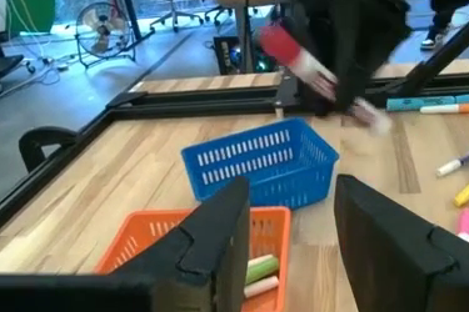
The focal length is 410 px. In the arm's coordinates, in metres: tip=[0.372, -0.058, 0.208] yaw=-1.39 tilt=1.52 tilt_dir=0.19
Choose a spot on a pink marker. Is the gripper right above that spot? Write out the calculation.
Pink marker: at (468, 222)
Where the gripper would land: below the image
Gap right in the image ~ 0.153 m
Gap up in the image ~ 0.214 m
Image right, in the arm's axes = (cos(yaw), sin(yaw)) = (cos(-1.39), sin(-1.39)) = (0.180, -0.984)
Image up, in the arm's axes = (-sin(yaw), cos(yaw)) = (0.984, 0.180)
Move = gap right * image right + gap up * image up = 0.153 * (0.180, -0.984) + 0.214 * (0.984, 0.180) = (0.238, -0.112) m
New position = tip + move = (0.372, -0.058) + (0.238, -0.112) = (0.610, -0.170) m
Length of the move = sqrt(0.238**2 + (-0.112)**2) = 0.263 m
Lined up (within 0.02 m)? 0.263 >= 0.02, so no
